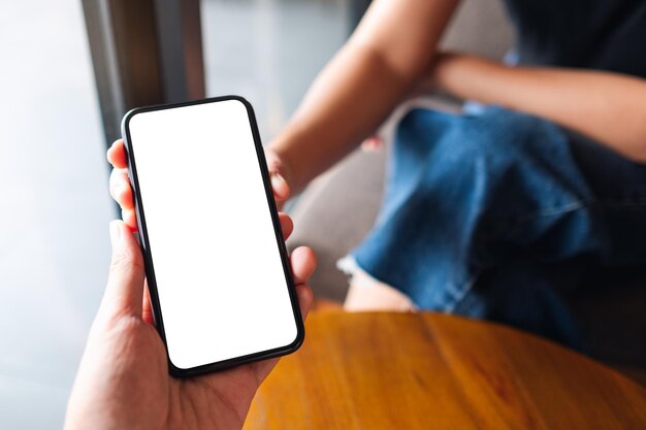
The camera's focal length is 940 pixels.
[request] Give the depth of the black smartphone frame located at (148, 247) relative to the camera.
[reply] 49.4 cm
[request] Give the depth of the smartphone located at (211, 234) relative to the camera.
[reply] 50.9 cm
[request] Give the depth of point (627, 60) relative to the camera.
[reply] 73.9 cm
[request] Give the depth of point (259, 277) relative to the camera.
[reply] 51.2 cm
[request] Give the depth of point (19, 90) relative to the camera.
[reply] 62.3 cm
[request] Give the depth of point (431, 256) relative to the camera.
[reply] 64.1 cm
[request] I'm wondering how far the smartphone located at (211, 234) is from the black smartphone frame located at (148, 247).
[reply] 3.5 cm
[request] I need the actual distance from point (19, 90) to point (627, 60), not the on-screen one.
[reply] 45.7 cm
